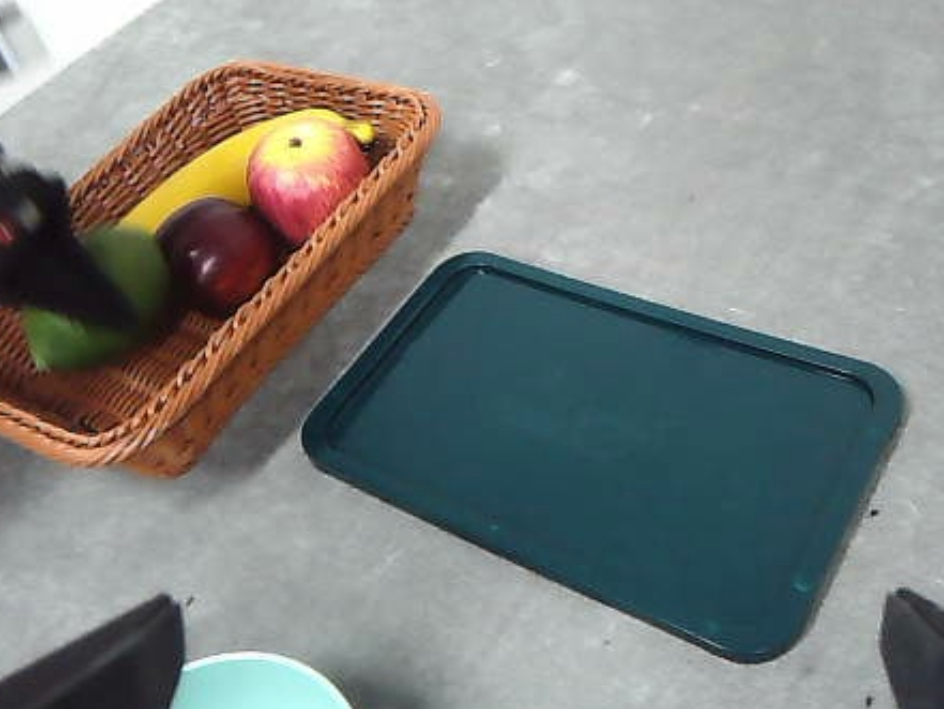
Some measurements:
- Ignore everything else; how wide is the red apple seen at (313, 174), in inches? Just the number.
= 2.6
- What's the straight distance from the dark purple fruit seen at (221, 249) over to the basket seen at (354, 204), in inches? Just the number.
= 3.0
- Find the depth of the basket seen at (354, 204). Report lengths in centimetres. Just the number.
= 52.1
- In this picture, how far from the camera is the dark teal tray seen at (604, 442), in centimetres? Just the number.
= 46.6
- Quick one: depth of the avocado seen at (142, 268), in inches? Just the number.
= 20.2
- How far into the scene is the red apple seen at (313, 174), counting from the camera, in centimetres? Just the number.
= 53.5
